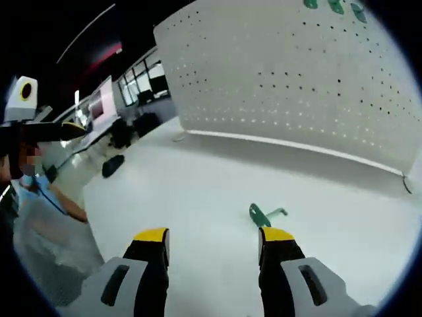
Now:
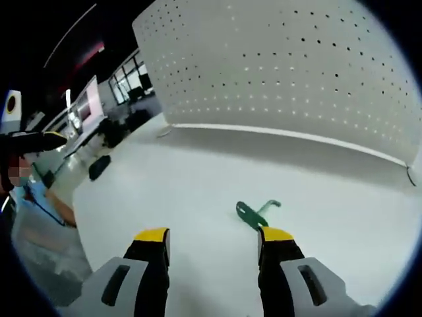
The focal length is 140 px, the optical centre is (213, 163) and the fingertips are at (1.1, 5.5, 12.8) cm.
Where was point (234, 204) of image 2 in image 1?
[247, 206]
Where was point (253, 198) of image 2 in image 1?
[263, 203]
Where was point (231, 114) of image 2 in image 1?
[243, 125]
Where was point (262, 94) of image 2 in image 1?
[271, 108]
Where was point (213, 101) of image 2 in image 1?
[227, 112]
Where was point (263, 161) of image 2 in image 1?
[273, 169]
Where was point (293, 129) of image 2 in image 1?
[297, 141]
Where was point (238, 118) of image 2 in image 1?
[249, 129]
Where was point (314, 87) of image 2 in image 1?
[318, 104]
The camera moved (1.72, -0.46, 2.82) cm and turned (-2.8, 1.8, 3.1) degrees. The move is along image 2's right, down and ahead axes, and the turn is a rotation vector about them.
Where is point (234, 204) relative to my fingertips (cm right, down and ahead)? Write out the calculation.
Same point in image 1: (247, 206)
Lens distortion: small
Without the rotation = (247, 206) rotated by (2.8, -1.8, -3.1) degrees = (244, 197)
Disparity in x = 244 - 234 = 10 px
Pixels from centre = 244 - 213 = 31 px
Depth = (focal length * move right - pixels from centre * move ahead) / disparity = (140 * 1.72 - 31 * 2.82) / 10 = (240.8 - 87.42) / 10 = 153.38 / 10 = 15.3 cm
Right of the camera = (x - centre x) * depth / focal length = (234 - 213) * 15.3 / 140 = 2.3 cm
Down from the camera = (y - centre y) * depth / focal length = (204 - 163) * 15.3 / 140 = 4.5 cm
From the fingertips = (right, down, depth) - fingertips = (2.3, 4.5, 15.3) - (1.1, 5.5, 12.8) = (1.2, -1.0, 2.5) cm
Between the fingers? no
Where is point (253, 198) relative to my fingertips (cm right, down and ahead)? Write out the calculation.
Same point in image 1: (263, 203)
Lens distortion: small
Without the rotation = (263, 203) rotated by (2.8, -1.8, -3.1) degrees = (259, 193)
Disparity in x = 259 - 253 = 6 px, too small to triangulate
Depth by eye ~ 16.1 cm
Right of the camera ~ 4.8 cm
Down from the camera ~ 4.2 cm
From the fingertips = (right, down, depth) - fingertips = (4.8, 4.2, 16.1) - (1.1, 5.5, 12.8) = (3.7, -1.3, 3.3) cm
Between the fingers? no
